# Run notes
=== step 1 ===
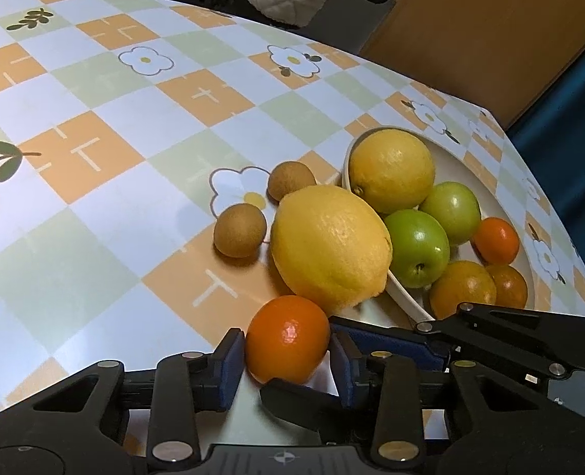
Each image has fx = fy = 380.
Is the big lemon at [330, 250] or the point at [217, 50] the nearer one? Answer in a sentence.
The big lemon at [330, 250] is nearer.
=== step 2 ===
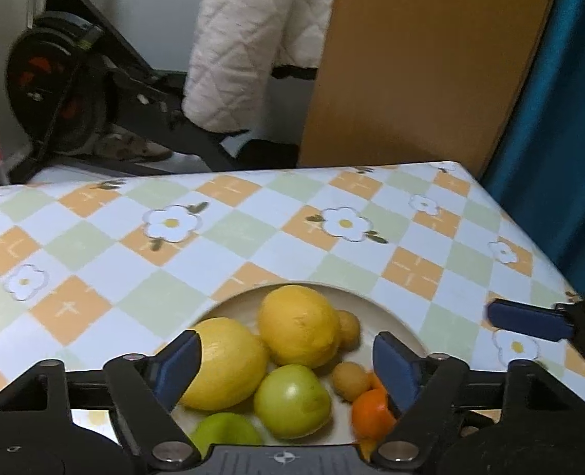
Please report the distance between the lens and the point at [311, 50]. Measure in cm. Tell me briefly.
69.2 centimetres, roughly.
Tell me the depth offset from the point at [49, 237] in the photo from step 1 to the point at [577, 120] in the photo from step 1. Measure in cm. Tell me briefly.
Close to 38.2 centimetres.
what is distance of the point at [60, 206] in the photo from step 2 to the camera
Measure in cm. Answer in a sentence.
It's roughly 36.0 centimetres from the lens.
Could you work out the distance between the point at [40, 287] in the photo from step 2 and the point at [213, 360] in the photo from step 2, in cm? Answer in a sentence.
The distance is about 18.9 centimetres.
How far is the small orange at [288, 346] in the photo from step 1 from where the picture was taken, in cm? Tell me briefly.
14.3 centimetres, roughly.
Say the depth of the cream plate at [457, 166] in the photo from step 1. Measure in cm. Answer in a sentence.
It's roughly 33.0 centimetres from the lens.
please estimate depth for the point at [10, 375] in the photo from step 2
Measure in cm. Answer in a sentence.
Its depth is about 21.8 centimetres.
